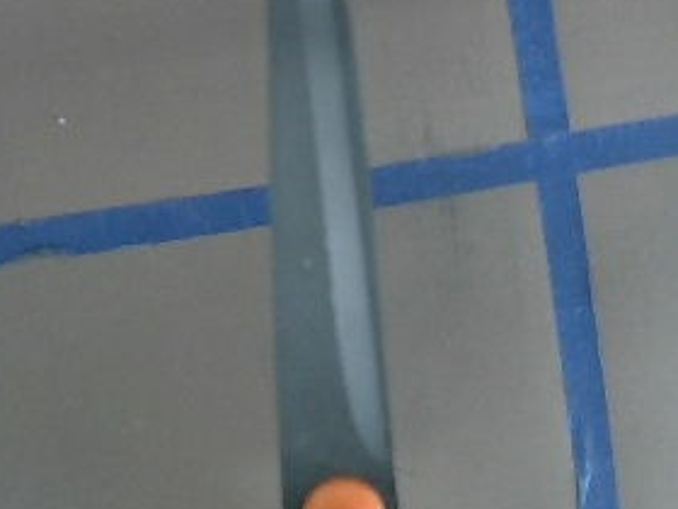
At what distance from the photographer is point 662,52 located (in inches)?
10.98

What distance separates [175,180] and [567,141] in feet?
0.311

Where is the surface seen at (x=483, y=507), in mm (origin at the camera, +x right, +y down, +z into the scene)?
(37, 64, 283)

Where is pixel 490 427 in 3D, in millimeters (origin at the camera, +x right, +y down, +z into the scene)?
(38, 44, 283)

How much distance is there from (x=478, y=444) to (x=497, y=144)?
74mm

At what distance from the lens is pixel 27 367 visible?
0.274 meters

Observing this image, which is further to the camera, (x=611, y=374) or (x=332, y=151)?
(x=611, y=374)

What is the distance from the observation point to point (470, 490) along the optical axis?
28.3 cm

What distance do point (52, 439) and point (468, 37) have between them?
5.58 inches

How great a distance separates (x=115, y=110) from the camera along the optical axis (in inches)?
10.76

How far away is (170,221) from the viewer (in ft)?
0.899

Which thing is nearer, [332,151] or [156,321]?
[332,151]

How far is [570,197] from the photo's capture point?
0.917 feet

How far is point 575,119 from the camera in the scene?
0.914ft

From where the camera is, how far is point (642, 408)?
284 millimetres

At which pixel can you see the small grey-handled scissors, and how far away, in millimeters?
[330, 323], 139 millimeters

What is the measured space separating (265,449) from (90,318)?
2.15 inches
